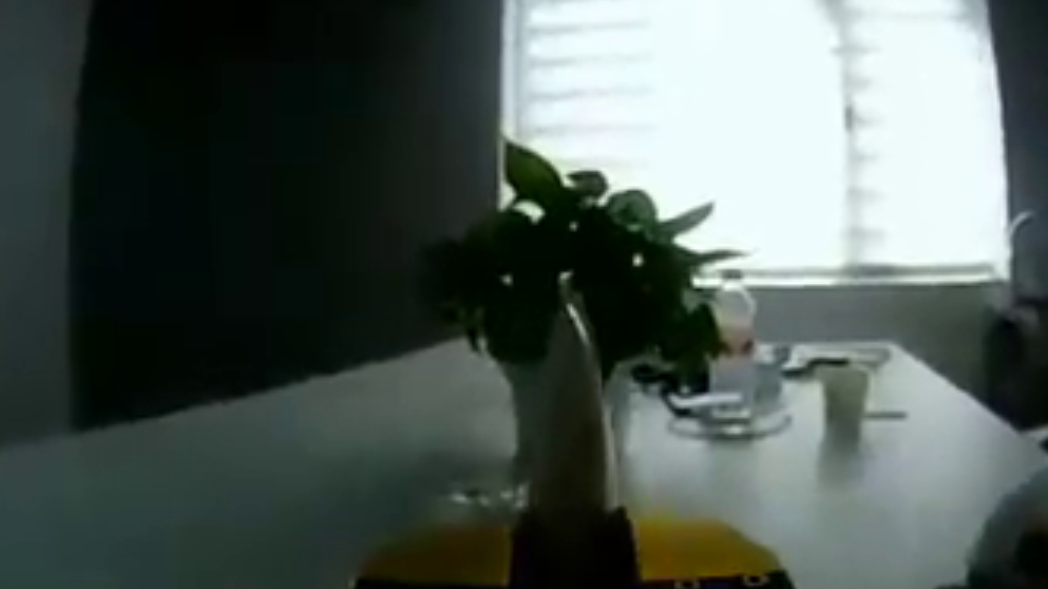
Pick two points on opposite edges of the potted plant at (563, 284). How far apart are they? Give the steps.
Physical size ≈ 32.5 cm
Opposite edges: (467, 332), (712, 213)
Size in the image = sqrt((712 - 467)^2 + (332 - 213)^2) = 272 px
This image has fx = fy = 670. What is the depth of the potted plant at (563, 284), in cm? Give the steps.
Depth = focal length * physical size / size in the image = 670 * 32.5 / 272 = 80.1 cm
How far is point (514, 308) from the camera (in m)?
0.772
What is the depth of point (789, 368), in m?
1.270
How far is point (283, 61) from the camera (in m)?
2.074
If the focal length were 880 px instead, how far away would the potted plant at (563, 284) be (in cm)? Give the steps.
Depth = focal length * physical size / size in the image = 880 * 32.5 / 272 = 105.1 cm
